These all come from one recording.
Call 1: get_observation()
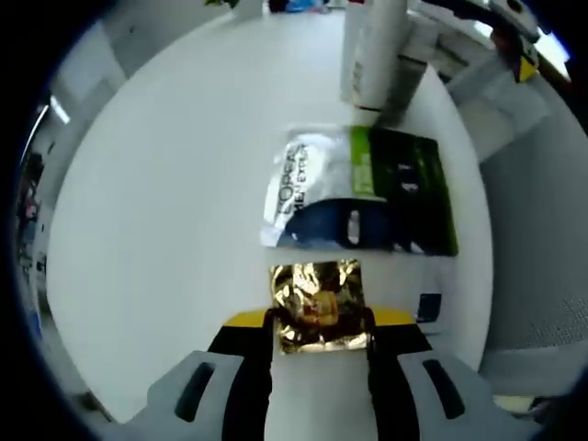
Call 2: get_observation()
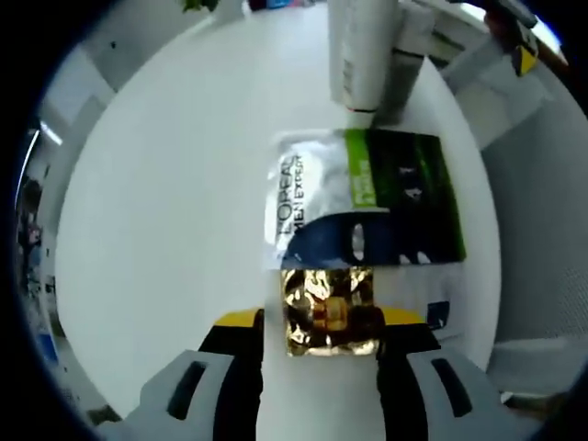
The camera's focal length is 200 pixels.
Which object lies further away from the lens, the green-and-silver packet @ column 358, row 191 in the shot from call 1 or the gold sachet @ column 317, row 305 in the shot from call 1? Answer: The green-and-silver packet.
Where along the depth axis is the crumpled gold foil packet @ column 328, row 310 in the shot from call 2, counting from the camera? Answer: 0.124 m.
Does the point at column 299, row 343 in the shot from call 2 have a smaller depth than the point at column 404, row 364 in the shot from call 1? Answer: No.
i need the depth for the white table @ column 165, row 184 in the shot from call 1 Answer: 0.157 m.
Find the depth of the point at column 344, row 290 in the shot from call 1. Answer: 0.125 m.
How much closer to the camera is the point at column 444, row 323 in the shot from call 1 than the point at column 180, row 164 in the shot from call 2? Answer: 0.051 m.
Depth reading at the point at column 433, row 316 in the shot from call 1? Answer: 0.118 m.
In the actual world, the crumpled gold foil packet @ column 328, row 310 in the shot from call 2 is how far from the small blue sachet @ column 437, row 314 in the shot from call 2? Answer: 0.085 m.
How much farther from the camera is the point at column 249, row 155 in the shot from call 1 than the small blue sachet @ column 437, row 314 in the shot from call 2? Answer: 0.046 m.
